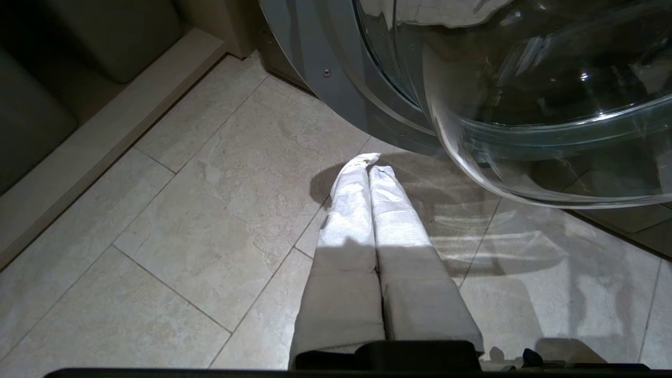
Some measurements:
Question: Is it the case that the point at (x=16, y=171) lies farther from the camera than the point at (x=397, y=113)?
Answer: Yes.

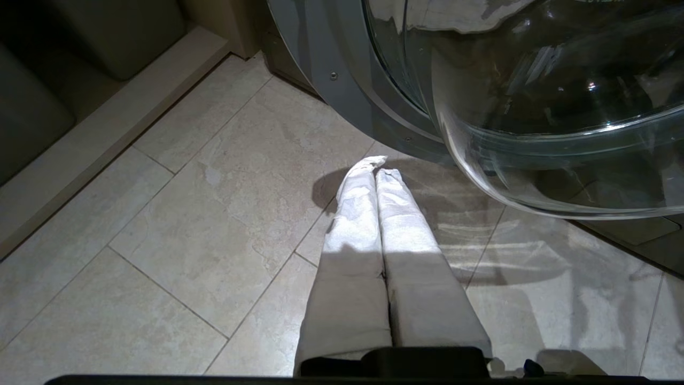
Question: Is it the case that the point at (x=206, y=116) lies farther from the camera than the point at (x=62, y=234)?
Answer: Yes.

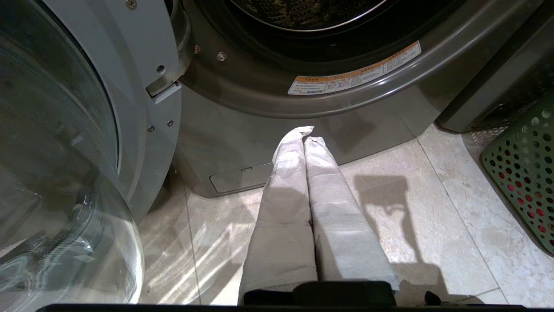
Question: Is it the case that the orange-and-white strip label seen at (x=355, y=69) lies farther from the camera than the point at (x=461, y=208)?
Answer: No.

